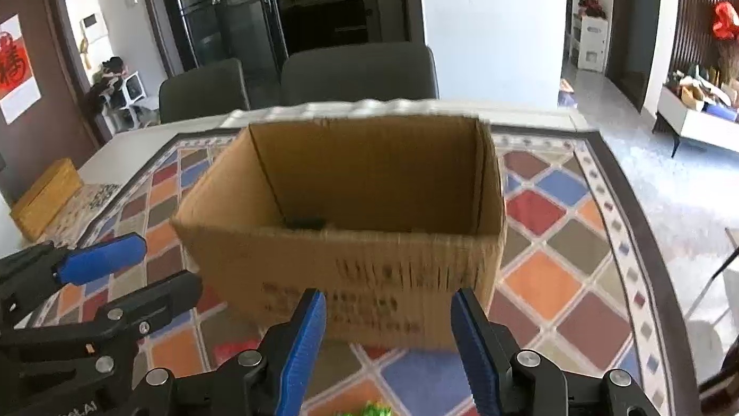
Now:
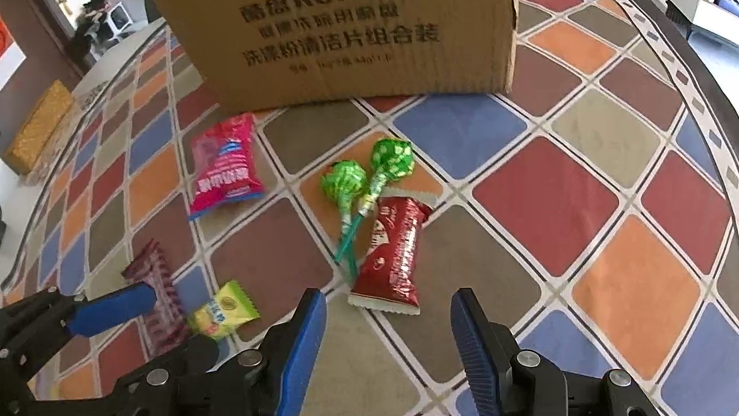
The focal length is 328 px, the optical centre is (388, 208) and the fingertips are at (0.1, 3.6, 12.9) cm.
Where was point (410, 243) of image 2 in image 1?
out of view
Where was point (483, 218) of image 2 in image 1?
out of view
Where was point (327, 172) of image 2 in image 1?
out of view
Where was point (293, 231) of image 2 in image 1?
out of view
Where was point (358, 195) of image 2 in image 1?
out of view
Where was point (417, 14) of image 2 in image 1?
[405, 319]
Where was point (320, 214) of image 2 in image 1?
out of view
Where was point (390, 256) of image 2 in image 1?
out of view
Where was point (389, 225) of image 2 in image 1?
out of view
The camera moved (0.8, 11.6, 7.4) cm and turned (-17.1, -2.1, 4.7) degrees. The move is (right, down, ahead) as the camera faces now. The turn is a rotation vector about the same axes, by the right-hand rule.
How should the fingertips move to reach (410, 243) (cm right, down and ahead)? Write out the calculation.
Match in image 1: out of view, so can't triangulate
Estimated depth ≈ 14.7 cm
Right of the camera = (x - centre x) · depth / focal length = (410 - 388) · 14.7 / 328 = 1.0 cm
Down from the camera = (y - centre y) · depth / focal length = (243 - 208) · 14.7 / 328 = 1.6 cm
From the fingertips = (right, down, depth) - fingertips = (1.0, 1.6, 14.7) - (0.1, 3.6, 12.9) = (0.9, -2.0, 1.8) cm
Between the fingers? no
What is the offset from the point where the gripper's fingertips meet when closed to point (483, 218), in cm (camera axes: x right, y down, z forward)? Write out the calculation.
Match in image 1: out of view, so can't triangulate
Estimated depth ≈ 16.6 cm
Right of the camera ≈ 5.0 cm
Down from the camera ≈ 0.6 cm
From the fingertips = (right, down, depth) - fingertips = (5.0, 0.6, 16.6) - (0.1, 3.6, 12.9) = (4.9, -3.0, 3.7) cm
Between the fingers? no
